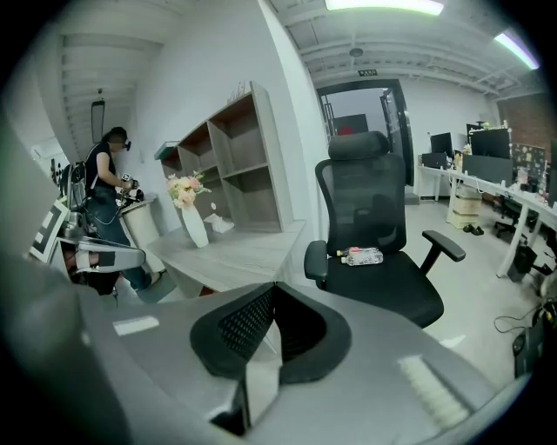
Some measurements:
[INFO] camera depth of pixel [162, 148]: 0.592 meters.
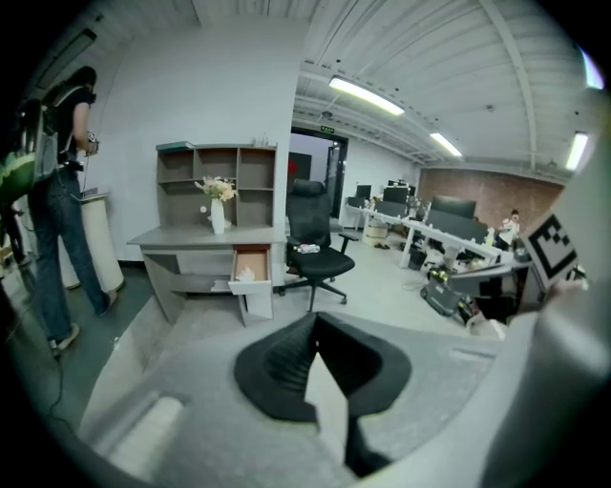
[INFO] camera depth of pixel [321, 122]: 2.768 meters.
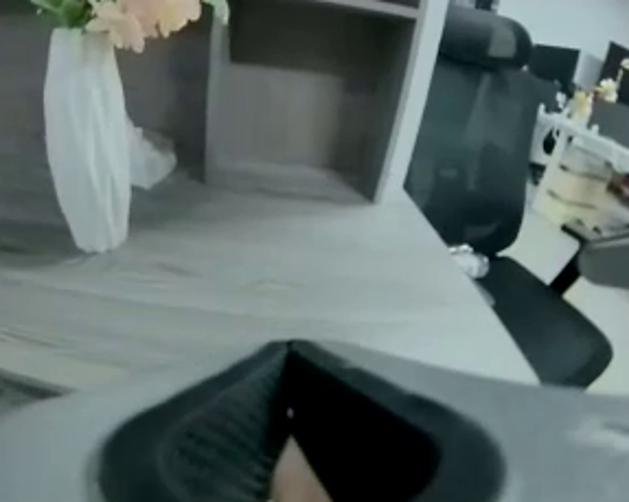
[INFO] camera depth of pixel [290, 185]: 0.491 meters.
